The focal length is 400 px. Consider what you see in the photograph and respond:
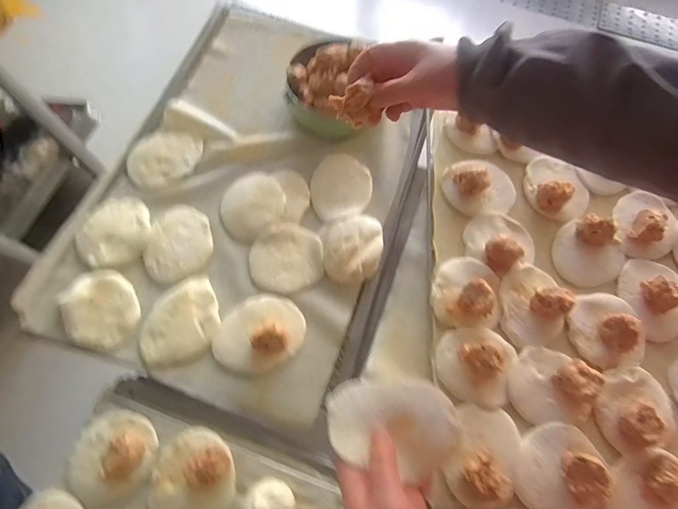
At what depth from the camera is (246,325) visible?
494 mm

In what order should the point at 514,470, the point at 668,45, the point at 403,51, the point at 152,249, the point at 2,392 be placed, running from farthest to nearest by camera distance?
the point at 668,45, the point at 2,392, the point at 152,249, the point at 514,470, the point at 403,51

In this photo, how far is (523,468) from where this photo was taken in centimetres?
42.7

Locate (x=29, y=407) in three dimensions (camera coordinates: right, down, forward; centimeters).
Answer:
(-96.5, 47.9, 130.8)

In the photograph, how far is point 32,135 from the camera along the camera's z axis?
1313 mm

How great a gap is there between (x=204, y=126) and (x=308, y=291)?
29.3cm

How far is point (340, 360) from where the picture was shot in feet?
1.600

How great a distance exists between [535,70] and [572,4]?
2.043m

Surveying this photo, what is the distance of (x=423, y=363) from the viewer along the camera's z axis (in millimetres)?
470

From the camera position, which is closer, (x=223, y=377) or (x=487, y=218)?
(x=223, y=377)

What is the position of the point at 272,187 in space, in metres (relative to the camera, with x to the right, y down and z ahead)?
(-0.091, -0.093, 0.562)

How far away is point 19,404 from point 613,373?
1.591 meters

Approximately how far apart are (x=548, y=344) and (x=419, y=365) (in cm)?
16.3

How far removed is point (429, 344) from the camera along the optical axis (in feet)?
1.573

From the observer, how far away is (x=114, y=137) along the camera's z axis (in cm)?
127.4

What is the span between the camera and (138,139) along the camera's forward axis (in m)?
0.601

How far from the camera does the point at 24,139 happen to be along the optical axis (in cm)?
129.9

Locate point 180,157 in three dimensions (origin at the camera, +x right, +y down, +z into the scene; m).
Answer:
(-0.224, -0.138, 0.582)

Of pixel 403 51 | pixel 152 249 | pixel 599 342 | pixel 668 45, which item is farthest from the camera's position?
pixel 668 45

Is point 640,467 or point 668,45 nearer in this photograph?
point 640,467

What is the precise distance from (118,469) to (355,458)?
0.920ft

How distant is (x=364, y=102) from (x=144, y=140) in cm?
36.7

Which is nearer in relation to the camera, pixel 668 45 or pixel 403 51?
pixel 403 51
